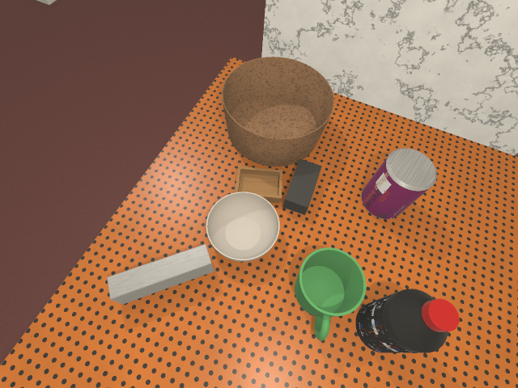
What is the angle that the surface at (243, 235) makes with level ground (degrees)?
approximately 0 deg

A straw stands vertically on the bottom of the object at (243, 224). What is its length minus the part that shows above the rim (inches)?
approximately 1.5 inches

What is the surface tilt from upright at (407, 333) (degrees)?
approximately 33 deg

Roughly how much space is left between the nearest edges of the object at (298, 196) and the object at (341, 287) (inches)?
approximately 3.3 inches

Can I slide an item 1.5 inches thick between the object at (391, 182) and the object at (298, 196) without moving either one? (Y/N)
Y

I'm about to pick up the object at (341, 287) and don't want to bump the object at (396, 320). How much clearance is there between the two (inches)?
approximately 0.7 inches

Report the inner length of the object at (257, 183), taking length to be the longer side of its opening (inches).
approximately 2.7 inches

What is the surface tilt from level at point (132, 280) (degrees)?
approximately 0 deg

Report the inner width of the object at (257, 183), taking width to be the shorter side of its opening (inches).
approximately 1.8 inches

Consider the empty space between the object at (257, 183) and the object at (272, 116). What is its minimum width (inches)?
approximately 0.7 inches

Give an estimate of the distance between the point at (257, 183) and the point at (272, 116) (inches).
approximately 6.3 inches

